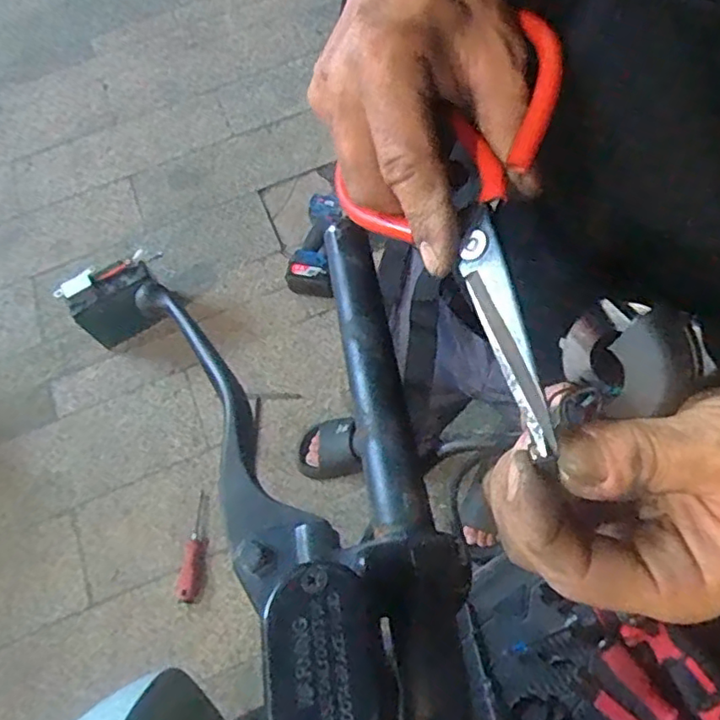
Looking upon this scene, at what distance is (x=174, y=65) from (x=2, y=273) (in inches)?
30.19

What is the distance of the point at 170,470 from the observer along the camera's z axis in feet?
3.999

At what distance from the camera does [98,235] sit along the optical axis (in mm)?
1398

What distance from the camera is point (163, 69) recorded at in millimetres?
1665

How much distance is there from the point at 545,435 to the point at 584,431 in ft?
0.047

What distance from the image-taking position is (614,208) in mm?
263

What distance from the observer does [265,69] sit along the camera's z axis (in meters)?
1.650

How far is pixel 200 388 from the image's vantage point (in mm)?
1265

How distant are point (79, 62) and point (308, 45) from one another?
62.7cm

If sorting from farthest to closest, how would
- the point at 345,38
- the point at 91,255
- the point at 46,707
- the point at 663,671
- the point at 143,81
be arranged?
the point at 143,81 > the point at 91,255 > the point at 46,707 > the point at 663,671 > the point at 345,38

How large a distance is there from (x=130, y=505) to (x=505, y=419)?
89.9 centimetres

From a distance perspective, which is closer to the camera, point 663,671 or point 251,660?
point 663,671

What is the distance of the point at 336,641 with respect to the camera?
0.176 metres

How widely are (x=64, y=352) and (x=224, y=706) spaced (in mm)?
744

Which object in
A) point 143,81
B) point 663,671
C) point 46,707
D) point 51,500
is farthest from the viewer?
point 143,81

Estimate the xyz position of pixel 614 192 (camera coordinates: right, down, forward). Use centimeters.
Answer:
(10.9, -7.2, 25.7)

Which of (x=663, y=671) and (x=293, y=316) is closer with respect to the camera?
(x=663, y=671)

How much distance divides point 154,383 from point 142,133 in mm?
693

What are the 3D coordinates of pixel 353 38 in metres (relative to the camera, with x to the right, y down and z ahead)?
(-0.002, -0.120, 0.220)

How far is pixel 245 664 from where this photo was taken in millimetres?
1096

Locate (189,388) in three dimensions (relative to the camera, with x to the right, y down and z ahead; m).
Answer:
(-0.349, 0.057, 1.266)

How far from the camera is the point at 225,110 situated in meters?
1.600

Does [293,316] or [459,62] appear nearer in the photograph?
[459,62]
